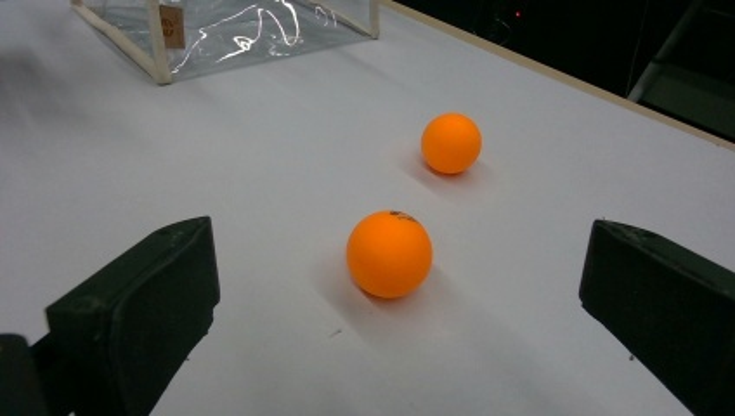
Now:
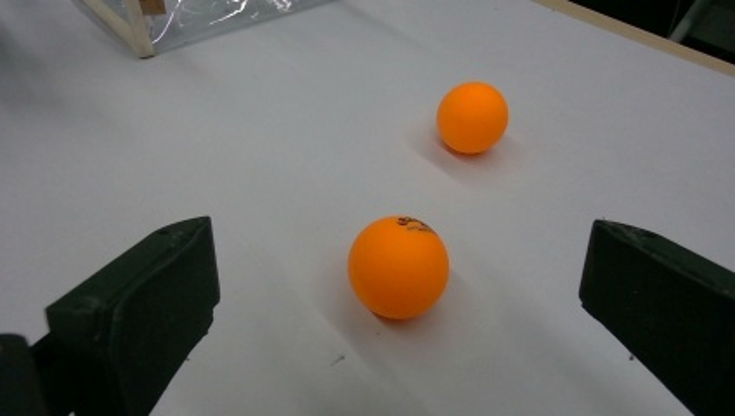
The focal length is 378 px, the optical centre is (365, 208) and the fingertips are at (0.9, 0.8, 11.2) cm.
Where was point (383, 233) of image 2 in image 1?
[378, 222]
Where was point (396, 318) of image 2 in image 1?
[387, 297]
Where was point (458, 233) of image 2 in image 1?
[440, 236]
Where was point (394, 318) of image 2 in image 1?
[385, 297]
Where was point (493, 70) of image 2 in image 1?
[468, 109]
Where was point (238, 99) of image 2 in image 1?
[246, 122]
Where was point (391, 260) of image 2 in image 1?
[385, 242]
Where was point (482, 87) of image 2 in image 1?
[460, 118]
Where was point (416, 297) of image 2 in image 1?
[406, 277]
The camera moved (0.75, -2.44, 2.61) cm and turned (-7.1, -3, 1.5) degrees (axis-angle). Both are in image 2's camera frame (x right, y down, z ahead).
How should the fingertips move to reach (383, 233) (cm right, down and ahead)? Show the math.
Match in image 1: (378, 222)
Lens distortion: small
With the camera's turn undone = (378, 222) rotated by (7.1, 3, -1.5) degrees = (398, 174)
Disparity in y = 174 - 233 = -59 px
Pixels from centre = 174 - 208 = -34 px
Depth = (focal length * move down - pixels from centre * move ahead) / disparity = (378 * (-2.44) - (-34) * 2.61) / (-59) = (-922.32 - (-88.74)) / (-59) = -833.58 / (-59) = 14.1 cm
Right of the camera = (x - centre x) * depth / focal length = (383 - 365) * 14.1 / 378 = 0.7 cm
Down from the camera = (y - centre y) * depth / focal length = (233 - 208) * 14.1 / 378 = 0.9 cm
Offset = (right, down, depth) - fingertips = (0.7, 0.9, 14.1) - (0.9, 0.8, 11.2) = (-0.2, 0.1, 2.9) cm
If I closed now, would that point be between the fingertips? no
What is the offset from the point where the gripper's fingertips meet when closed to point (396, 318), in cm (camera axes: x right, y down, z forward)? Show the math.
Match in image 1: (387, 297)
Lens distortion: small
With the camera's turn undone = (387, 297) rotated by (7.1, 3, -1.5) degrees = (408, 248)
Disparity in y = 248 - 318 = -70 px
Pixels from centre = 248 - 208 = 40 px
Depth = (focal length * move down - pixels from centre * move ahead) / disparity = (378 * (-2.44) - 40 * 2.61) / (-70) = (-922.32 - 104.4) / (-70) = -1026.72 / (-70) = 14.7 cm
Right of the camera = (x - centre x) * depth / focal length = (396 - 365) * 14.7 / 378 = 1.2 cm
Down from the camera = (y - centre y) * depth / focal length = (318 - 208) * 14.7 / 378 = 4.3 cm
Offset = (right, down, depth) - fingertips = (1.2, 4.3, 14.7) - (0.9, 0.8, 11.2) = (0.3, 3.5, 3.5) cm
If I closed now, would that point be between the fingertips? no
